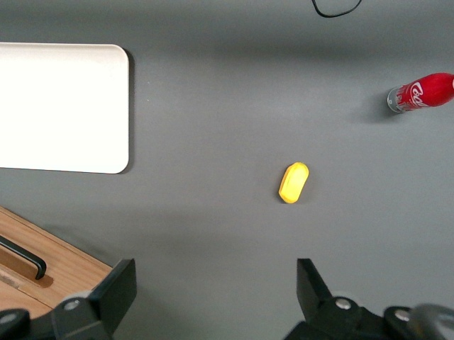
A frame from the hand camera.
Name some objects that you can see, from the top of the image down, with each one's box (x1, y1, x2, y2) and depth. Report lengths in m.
- white rectangular tray: [0, 43, 129, 174]; 0.573 m
- red Coca-Cola bottle: [387, 73, 454, 113]; 0.408 m
- yellow plastic object: [279, 162, 309, 203]; 0.525 m
- wooden drawer box: [0, 207, 111, 318]; 0.545 m

